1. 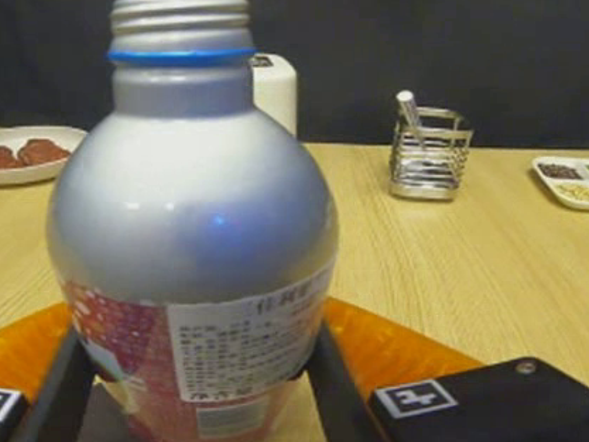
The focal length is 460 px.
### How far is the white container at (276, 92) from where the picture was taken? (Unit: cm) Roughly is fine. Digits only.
45

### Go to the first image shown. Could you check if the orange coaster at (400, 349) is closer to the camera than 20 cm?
yes

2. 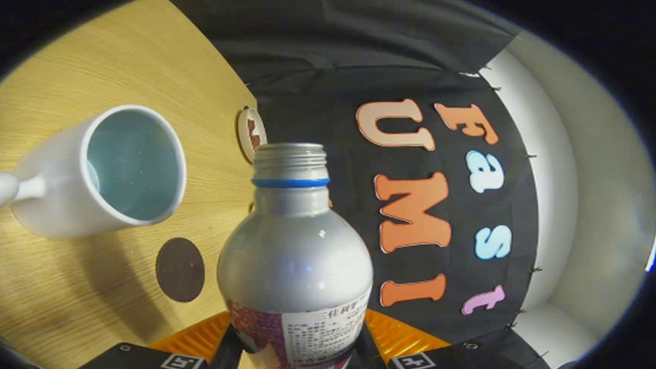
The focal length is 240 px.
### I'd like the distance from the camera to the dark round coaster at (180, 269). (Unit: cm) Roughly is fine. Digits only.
25

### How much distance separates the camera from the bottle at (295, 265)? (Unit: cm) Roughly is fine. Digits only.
8

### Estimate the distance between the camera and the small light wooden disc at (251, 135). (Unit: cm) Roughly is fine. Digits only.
67

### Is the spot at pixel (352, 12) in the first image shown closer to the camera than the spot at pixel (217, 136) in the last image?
no

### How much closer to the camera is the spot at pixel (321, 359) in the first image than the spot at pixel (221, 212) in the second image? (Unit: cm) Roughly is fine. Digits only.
31

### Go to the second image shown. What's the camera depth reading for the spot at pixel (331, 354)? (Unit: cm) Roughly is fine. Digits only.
9

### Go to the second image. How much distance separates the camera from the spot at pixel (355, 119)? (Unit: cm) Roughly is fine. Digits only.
90

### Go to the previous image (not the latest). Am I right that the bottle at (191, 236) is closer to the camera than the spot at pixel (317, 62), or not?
yes

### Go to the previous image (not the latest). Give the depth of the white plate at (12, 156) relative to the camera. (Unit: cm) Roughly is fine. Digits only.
56

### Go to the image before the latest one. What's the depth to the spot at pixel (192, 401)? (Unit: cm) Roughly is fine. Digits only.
11

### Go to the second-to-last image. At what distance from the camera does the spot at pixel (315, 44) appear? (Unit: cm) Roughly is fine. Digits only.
66

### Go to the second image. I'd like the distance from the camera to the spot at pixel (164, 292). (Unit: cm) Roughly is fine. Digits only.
21

